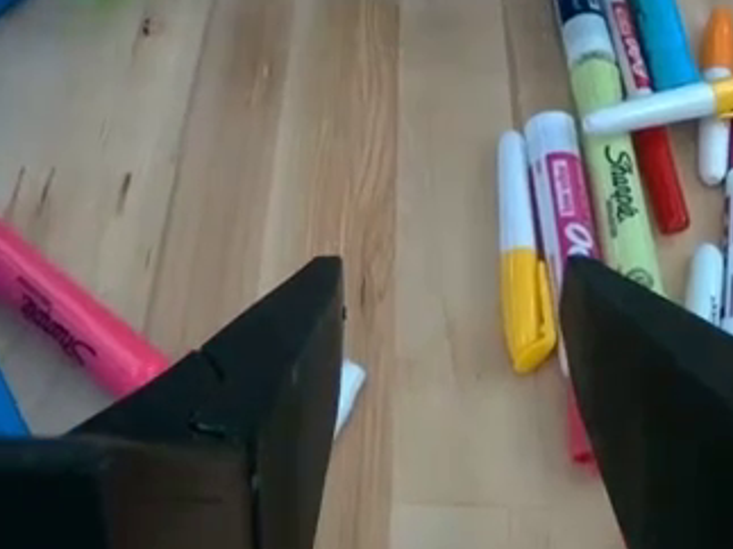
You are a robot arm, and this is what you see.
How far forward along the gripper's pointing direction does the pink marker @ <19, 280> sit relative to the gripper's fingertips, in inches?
3.7

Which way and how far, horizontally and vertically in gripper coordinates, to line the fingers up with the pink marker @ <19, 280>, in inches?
left by 4.7 / down by 1.9

